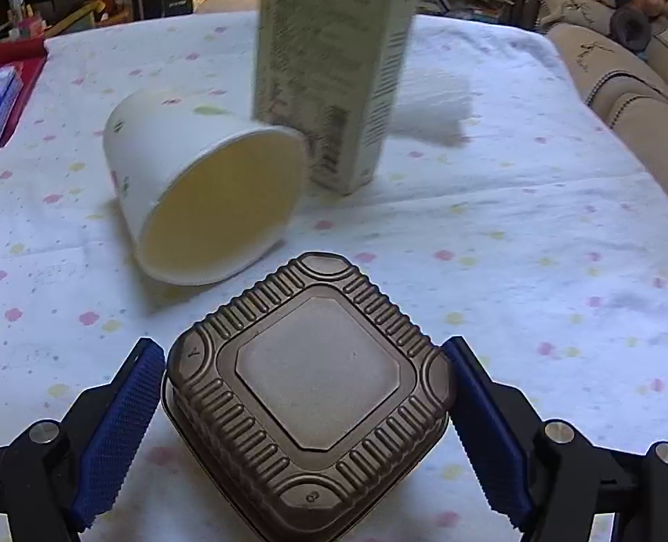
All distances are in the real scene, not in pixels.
Between point (558, 315) and point (601, 411), what's the distance? Round it. Tell me briefly.

Somewhere around 0.05 meters.

What is the depth value of point (558, 315)? Round it. Tell me briefly.

Roughly 0.19 meters.

Does point (601, 411) lie beyond 0.08 meters of the camera?

Yes.

Give me the depth of point (598, 442). Round it. Tell me briefly.

Somewhere near 0.15 meters.

Now find how far point (606, 117) is from point (300, 121). Round it. Answer in a sentence.

It comes to 1.59 meters.

